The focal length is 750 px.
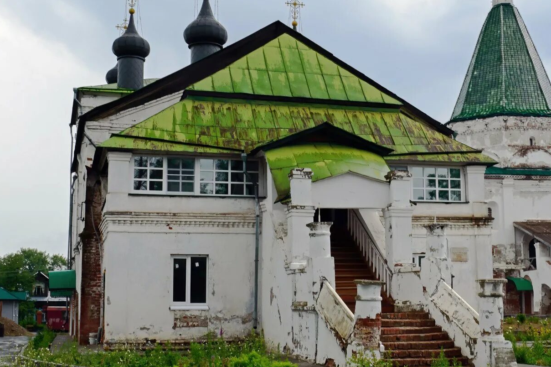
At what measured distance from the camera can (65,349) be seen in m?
17.8

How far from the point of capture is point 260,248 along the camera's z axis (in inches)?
788

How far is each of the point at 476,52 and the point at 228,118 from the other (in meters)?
26.0

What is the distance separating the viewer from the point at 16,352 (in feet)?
69.2

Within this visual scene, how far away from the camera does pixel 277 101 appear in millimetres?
22303

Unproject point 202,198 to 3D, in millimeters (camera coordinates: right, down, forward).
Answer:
(-1916, 404, 19972)

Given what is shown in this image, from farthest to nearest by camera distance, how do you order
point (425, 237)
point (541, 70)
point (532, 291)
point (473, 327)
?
1. point (541, 70)
2. point (532, 291)
3. point (425, 237)
4. point (473, 327)

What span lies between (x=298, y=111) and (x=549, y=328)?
32.0 ft

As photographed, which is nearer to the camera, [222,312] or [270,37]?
[222,312]

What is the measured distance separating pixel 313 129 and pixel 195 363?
27.6 feet

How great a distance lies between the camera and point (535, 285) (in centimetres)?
3523

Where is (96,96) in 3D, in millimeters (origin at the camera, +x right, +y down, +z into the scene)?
(-7359, -3596, 31496)

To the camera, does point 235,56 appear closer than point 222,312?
No

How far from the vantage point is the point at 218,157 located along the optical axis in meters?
20.2

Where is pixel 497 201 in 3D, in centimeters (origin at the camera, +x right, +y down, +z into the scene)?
(1151, 91, 3827)

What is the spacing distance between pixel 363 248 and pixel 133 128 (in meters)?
6.85

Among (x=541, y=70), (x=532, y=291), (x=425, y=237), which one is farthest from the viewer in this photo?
(x=541, y=70)

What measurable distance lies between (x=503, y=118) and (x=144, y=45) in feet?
62.8

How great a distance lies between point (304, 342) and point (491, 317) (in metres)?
4.14

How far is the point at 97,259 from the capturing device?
73.8 feet

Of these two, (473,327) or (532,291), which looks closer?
(473,327)

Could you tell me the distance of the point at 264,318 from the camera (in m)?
19.4

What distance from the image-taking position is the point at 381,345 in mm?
13669
